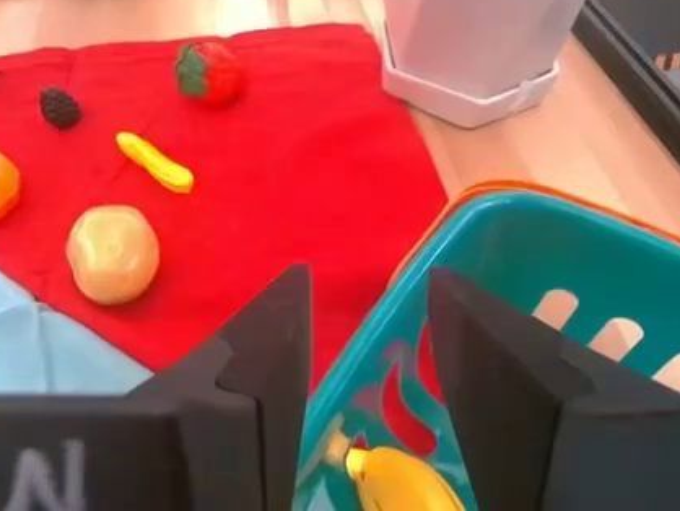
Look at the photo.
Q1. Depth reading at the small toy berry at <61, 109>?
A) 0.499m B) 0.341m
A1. B)

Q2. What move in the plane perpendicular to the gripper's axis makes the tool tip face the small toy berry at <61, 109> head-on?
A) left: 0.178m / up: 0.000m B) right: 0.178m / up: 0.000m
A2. A)

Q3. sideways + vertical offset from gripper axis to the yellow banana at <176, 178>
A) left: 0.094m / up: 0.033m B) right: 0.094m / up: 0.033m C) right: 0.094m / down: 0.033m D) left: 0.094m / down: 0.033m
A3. D)

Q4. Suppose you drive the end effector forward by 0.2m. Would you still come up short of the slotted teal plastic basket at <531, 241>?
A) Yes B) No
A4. B)

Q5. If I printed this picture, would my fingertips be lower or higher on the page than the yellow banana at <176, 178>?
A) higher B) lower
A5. B)

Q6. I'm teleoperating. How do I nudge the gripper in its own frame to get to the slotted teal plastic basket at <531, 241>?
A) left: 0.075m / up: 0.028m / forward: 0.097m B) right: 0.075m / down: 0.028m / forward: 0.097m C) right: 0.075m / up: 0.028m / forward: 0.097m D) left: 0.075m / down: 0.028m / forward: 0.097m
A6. B)

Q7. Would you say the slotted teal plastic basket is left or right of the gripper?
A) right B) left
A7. A)

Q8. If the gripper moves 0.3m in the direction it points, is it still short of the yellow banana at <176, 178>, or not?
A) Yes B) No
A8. B)

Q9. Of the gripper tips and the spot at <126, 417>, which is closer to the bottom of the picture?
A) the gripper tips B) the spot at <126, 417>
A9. B)

